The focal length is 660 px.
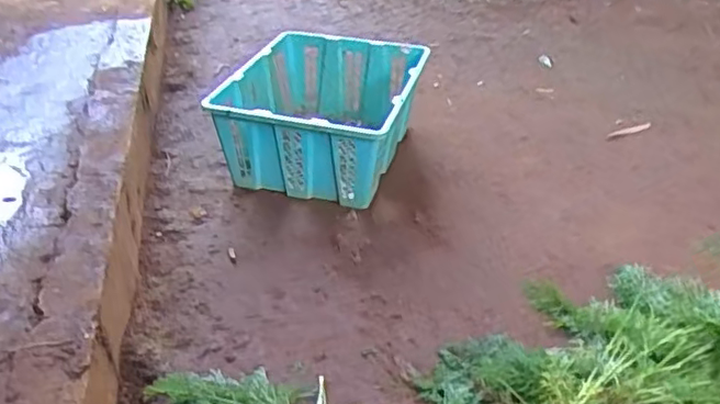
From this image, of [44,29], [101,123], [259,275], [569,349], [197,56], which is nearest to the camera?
[569,349]

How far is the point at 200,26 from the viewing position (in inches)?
94.27

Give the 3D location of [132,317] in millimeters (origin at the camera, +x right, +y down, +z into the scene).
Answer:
(-385, 196, 1112)

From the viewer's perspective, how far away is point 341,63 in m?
1.744

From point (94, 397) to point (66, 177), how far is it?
528 millimetres

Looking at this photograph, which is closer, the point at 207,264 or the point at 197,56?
the point at 207,264

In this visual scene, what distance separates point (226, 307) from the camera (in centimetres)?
116.1

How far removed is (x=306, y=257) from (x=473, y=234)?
353 millimetres

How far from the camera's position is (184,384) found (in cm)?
95.9

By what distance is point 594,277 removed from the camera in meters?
1.232

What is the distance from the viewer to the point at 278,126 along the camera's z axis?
1.337 m

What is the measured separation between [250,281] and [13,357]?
444mm

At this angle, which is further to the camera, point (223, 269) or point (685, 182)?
point (685, 182)

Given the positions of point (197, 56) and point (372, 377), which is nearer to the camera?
point (372, 377)

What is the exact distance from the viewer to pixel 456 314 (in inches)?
45.77

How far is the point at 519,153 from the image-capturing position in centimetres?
161.4

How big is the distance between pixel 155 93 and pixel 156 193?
44.0 cm

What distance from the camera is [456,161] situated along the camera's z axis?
158.7cm

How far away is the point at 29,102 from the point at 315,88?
27.30 inches

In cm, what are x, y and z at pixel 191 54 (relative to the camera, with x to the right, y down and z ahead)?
(-58.3, -51.1, 227.7)

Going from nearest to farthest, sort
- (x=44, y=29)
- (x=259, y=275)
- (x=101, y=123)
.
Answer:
(x=259, y=275), (x=101, y=123), (x=44, y=29)

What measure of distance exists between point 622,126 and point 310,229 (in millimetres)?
905

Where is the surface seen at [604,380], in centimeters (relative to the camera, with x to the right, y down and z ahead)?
(34.7, 25.3, 93.5)
